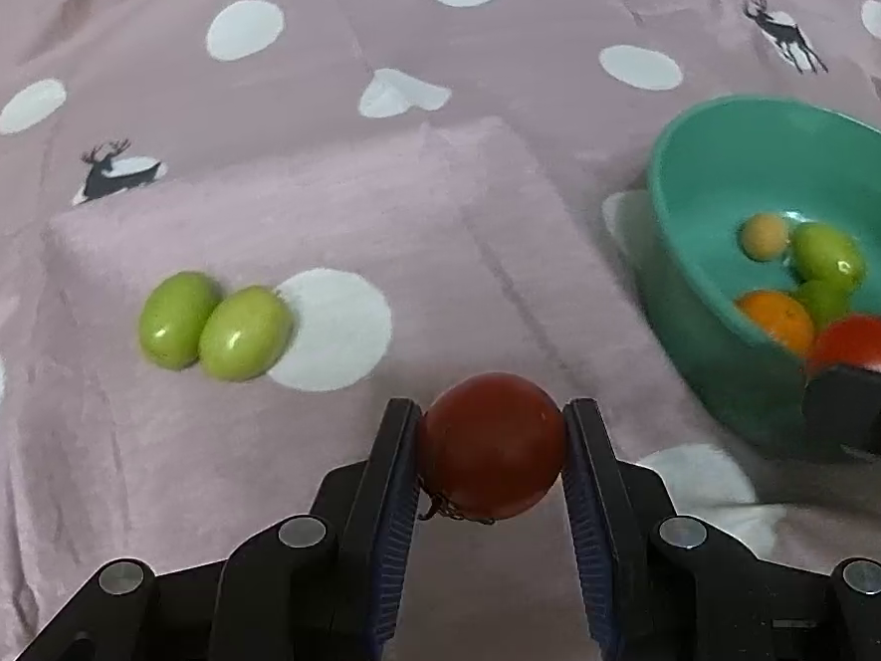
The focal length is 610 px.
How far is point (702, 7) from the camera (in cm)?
53.8
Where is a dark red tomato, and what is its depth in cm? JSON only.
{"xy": [491, 442], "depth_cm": 10.4}
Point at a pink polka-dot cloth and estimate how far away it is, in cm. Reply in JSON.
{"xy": [369, 56], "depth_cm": 45.2}
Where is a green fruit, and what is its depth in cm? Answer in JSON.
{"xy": [181, 303], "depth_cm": 25.0}
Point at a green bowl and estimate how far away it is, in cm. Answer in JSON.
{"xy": [729, 159], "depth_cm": 32.2}
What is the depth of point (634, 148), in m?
0.395
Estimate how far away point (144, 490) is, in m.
0.217
